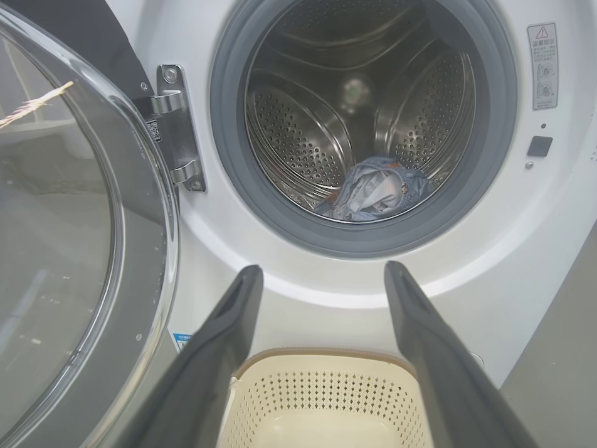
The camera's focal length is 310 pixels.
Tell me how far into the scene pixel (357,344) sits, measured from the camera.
46.2 centimeters
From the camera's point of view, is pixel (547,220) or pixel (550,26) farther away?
pixel (547,220)
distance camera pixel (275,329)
46.8 centimeters
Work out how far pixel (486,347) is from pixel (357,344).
19.5 centimeters
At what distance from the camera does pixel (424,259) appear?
38.8 centimeters
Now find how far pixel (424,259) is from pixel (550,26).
27.7 centimeters
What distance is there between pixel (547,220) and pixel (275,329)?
38.6 centimeters
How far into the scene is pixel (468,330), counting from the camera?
41.9 centimeters
